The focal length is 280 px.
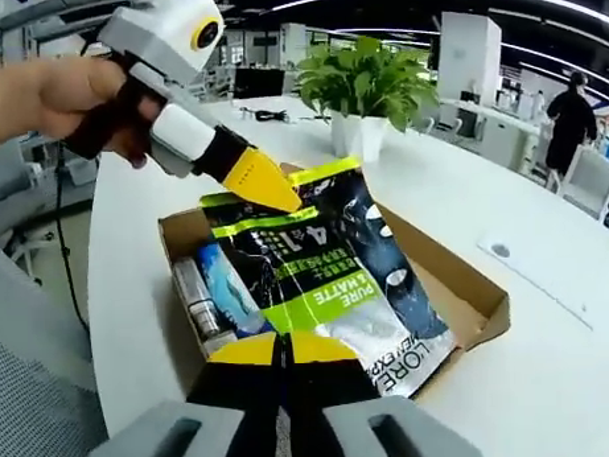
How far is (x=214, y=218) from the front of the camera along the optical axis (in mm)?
160

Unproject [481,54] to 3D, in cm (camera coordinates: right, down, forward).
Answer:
(344.2, -316.8, 369.6)

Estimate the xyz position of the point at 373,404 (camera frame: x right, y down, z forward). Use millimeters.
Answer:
(19, 46, 61)

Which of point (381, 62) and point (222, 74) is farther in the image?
point (222, 74)

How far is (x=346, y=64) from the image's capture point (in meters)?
0.574

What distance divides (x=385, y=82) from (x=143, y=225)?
61.4 cm

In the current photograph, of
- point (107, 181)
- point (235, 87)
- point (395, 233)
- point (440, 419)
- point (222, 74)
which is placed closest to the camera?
point (440, 419)

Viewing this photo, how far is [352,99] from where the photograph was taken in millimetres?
608

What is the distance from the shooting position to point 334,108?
656 millimetres

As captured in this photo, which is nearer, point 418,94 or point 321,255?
point 321,255

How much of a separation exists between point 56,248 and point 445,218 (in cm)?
215.0

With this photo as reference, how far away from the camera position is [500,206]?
1.825 feet

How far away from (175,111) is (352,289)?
0.141 metres

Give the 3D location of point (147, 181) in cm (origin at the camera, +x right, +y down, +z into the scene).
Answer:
(-37.0, -10.8, 57.6)

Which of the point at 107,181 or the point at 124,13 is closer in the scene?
the point at 124,13

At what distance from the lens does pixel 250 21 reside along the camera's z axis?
5481mm

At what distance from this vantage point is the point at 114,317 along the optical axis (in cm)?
26.8

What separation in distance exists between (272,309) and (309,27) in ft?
25.099

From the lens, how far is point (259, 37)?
228.47 inches

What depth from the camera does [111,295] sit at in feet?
0.969

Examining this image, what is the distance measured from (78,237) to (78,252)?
0.218m

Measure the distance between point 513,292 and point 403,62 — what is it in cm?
57.5

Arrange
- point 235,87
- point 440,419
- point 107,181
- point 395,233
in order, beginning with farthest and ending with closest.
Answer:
1. point 235,87
2. point 107,181
3. point 395,233
4. point 440,419
